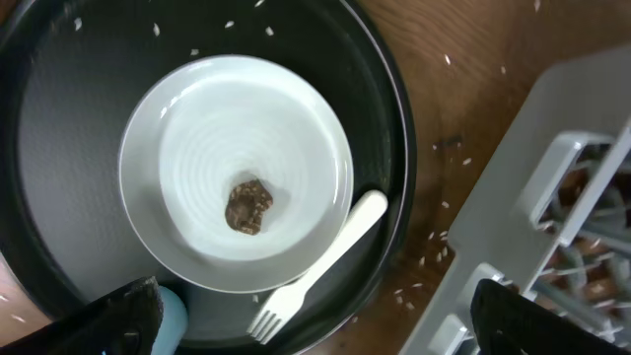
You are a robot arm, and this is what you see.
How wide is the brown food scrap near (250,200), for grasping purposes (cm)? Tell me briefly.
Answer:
Just about 2.9 cm.
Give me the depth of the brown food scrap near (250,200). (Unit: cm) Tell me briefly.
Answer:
25.4 cm from the camera.
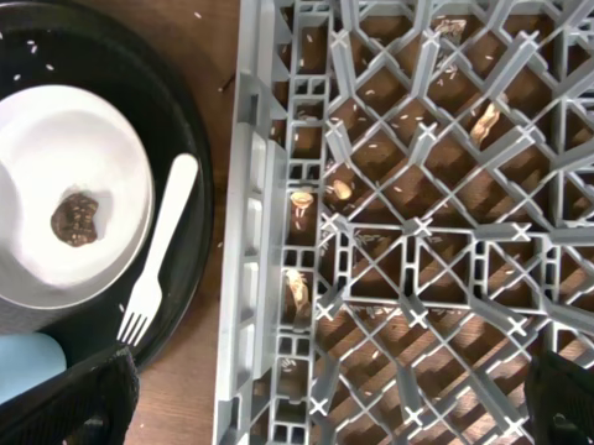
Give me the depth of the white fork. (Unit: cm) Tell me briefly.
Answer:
32.9 cm from the camera.
